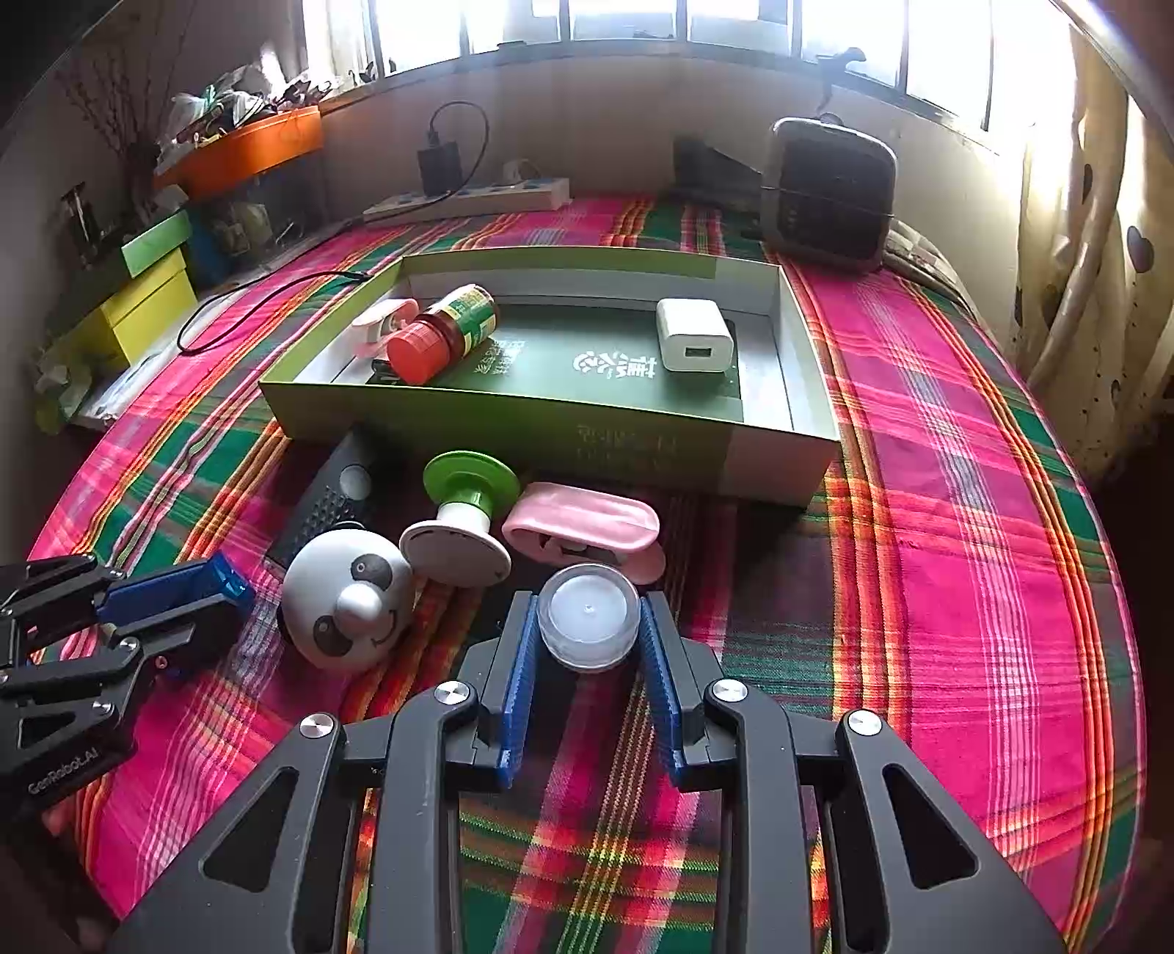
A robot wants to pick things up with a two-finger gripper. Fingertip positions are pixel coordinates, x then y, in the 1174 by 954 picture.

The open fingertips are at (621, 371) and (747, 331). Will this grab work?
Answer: Yes

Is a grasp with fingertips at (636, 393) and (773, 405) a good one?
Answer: No

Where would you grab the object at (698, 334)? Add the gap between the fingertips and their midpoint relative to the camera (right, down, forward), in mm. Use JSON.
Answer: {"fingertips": [[638, 345], [738, 349]], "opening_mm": 52, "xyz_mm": [53, -74, 216]}

